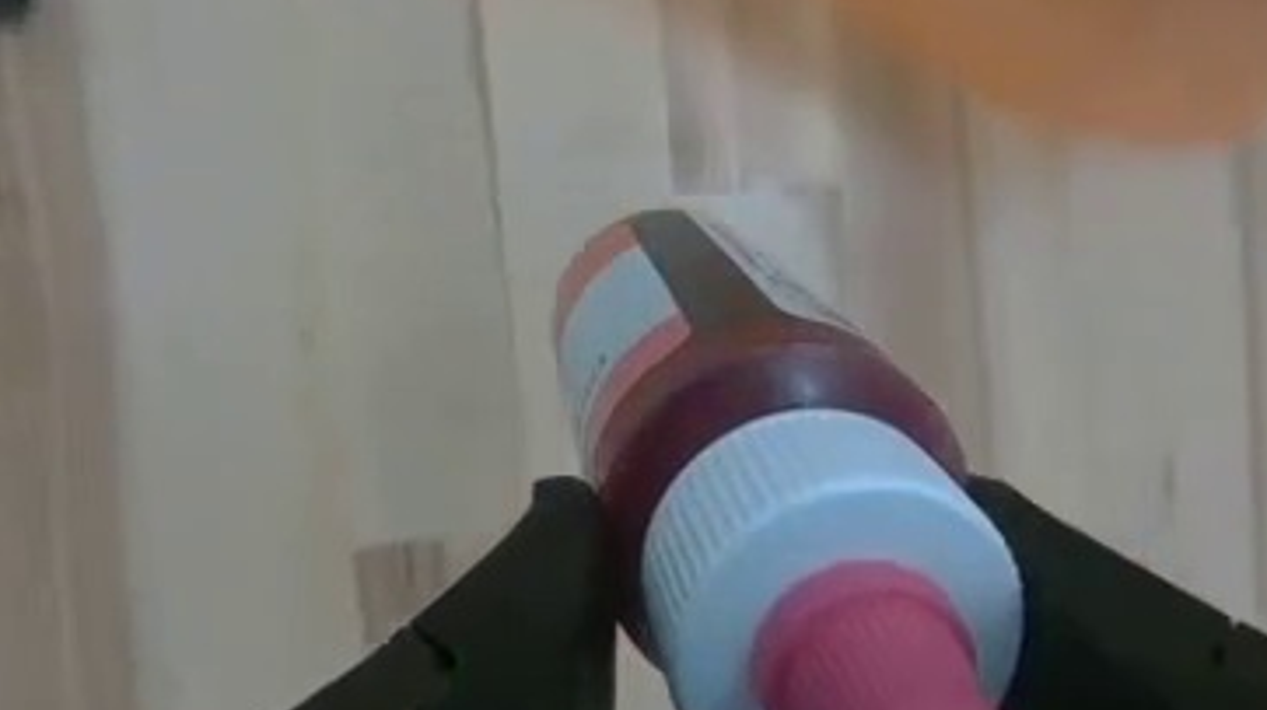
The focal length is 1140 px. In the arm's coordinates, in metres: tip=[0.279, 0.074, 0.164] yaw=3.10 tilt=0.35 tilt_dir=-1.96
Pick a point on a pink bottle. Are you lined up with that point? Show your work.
Pink bottle: at (754, 494)
Where the gripper would land: (781, 520)
Offset right in the picture: about -0.007 m
Offset up in the picture: about 0.008 m
Picture right, in the arm's axes = (cos(yaw), sin(yaw)) = (cos(3.10), sin(3.10)) = (-0.999, 0.042)
Picture up, in the arm's axes = (-sin(yaw), cos(yaw)) = (-0.042, -0.999)
Move = offset right * picture right + offset up * picture up = -0.007 * (-0.999, 0.042) + 0.008 * (-0.042, -0.999) = (0.007, -0.008) m
Goal = tip + move = (0.279, 0.074) + (0.007, -0.008) = (0.286, 0.066) m
Length of the move = sqrt(0.007^2 + (-0.008)^2) = 0.011 m
Lined up (within 0.02 m)? 0.011 < 0.02, so yes
